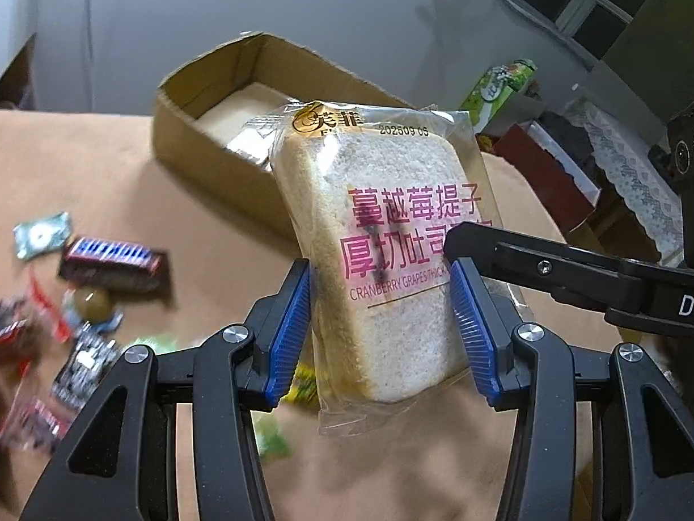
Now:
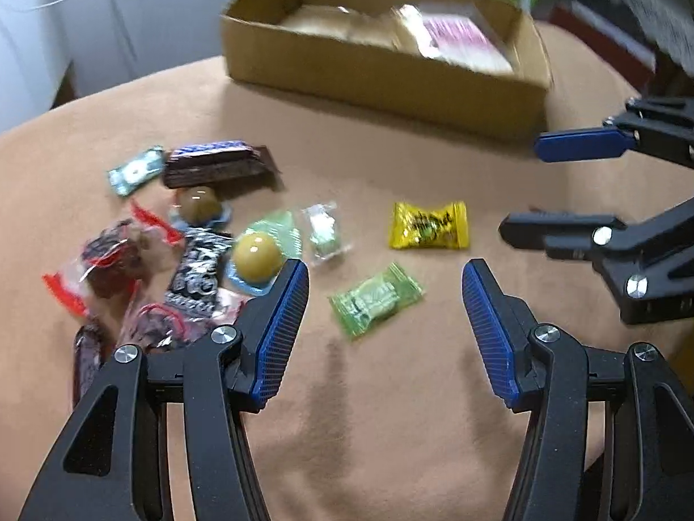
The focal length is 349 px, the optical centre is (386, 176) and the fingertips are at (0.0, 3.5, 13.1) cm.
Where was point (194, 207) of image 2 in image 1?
[86, 305]
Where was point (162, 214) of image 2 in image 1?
[56, 298]
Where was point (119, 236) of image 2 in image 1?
[14, 317]
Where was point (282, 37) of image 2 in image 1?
[206, 143]
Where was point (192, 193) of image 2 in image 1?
[85, 291]
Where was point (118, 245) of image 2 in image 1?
[12, 328]
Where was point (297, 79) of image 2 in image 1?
[216, 186]
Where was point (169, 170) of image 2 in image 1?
[65, 266]
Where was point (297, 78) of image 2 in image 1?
[216, 186]
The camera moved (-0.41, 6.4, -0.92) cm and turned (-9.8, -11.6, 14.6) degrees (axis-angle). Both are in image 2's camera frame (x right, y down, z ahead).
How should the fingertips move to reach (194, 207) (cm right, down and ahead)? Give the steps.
In image 1: (86, 305)
Lens distortion: too large to triangulate
Depth by eye ≈ 17.5 cm
Right of the camera ≈ -10.8 cm
Down from the camera ≈ 1.8 cm
Offset = (right, down, depth) - fingertips = (-10.8, 1.8, 17.5) - (0.0, 3.5, 13.1) = (-10.8, -1.7, 4.4) cm
Would the fingertips close on that exact spot? no
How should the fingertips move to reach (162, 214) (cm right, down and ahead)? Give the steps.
In image 1: (56, 298)
Lens distortion: too large to triangulate
Depth by eye ≈ 18.3 cm
Right of the camera ≈ -13.8 cm
Down from the camera ≈ 2.4 cm
Offset = (right, down, depth) - fingertips = (-13.8, 2.4, 18.3) - (0.0, 3.5, 13.1) = (-13.8, -1.1, 5.2) cm
Would the fingertips close on that exact spot? no
